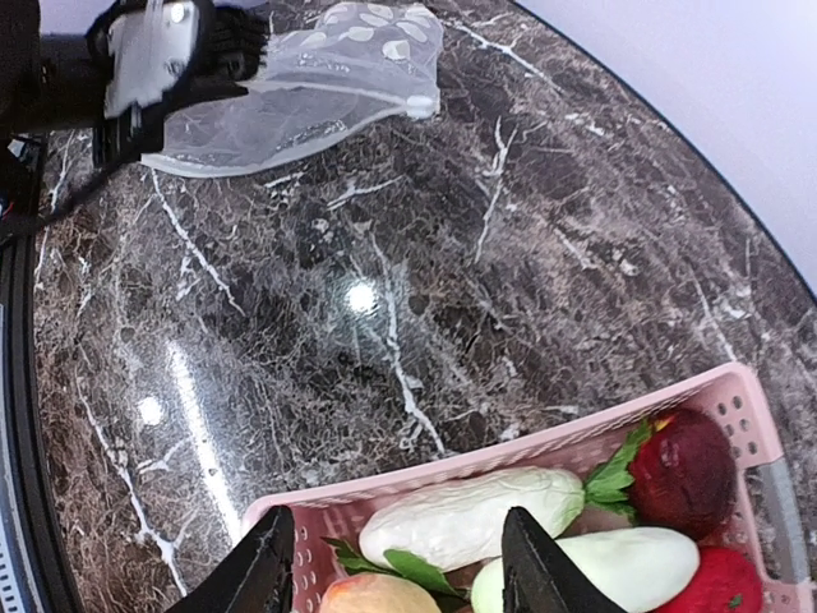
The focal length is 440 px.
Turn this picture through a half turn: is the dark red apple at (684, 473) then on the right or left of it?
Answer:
left
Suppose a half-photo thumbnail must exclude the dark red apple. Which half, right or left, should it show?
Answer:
left
